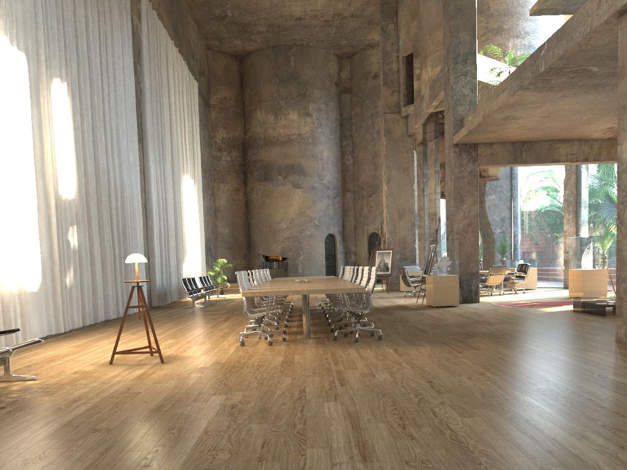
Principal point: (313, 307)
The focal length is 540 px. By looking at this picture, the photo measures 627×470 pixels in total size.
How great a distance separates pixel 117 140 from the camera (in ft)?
40.1

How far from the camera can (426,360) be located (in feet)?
19.2

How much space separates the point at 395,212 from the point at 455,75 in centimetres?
742

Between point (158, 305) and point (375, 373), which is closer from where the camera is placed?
point (375, 373)

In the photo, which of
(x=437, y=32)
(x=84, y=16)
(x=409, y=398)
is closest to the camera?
(x=409, y=398)

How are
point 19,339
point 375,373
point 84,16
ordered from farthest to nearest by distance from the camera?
1. point 84,16
2. point 19,339
3. point 375,373

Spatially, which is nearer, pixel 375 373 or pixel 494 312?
pixel 375 373

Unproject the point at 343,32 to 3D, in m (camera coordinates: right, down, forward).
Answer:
(1.35, -12.52, 24.48)

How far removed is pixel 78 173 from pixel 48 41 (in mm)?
2186

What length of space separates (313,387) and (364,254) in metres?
23.3

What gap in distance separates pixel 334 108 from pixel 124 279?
18129 mm

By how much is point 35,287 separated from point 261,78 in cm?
2095

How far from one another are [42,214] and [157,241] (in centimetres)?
664

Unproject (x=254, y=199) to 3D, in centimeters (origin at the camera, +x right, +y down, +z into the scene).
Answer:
(-298, -548, 2715)

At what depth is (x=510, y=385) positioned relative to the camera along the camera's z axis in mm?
4542

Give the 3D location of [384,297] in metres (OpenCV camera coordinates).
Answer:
(2.20, -0.33, 16.76)

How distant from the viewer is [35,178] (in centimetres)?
837

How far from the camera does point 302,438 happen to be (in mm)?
3353

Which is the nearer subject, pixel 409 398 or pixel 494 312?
pixel 409 398

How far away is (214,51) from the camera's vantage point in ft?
85.3

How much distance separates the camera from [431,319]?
32.6ft

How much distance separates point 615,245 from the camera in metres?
31.7

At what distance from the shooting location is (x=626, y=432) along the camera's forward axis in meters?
3.25
